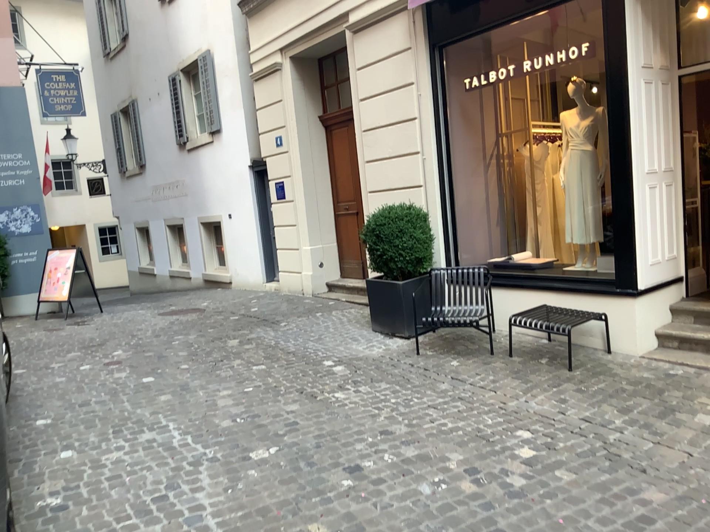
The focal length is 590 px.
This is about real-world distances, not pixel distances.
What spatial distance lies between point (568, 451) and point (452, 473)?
0.76 metres

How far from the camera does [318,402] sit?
4.38m

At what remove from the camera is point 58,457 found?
11.4 feet

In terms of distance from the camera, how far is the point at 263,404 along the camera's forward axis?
4352mm

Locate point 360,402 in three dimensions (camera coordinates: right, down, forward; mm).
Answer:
(86, 1003, 4352)

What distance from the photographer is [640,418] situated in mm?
3848

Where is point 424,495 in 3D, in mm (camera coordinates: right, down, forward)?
(378, 1151, 2947)

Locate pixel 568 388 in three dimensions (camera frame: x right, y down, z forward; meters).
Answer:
(1.66, 0.92, 4.45)

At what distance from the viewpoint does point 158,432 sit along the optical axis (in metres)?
3.85

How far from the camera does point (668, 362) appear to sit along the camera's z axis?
4.69 meters

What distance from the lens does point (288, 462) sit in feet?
11.0

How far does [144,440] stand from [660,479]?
9.81 ft

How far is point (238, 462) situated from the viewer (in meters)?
3.38

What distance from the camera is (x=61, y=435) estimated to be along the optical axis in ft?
12.6
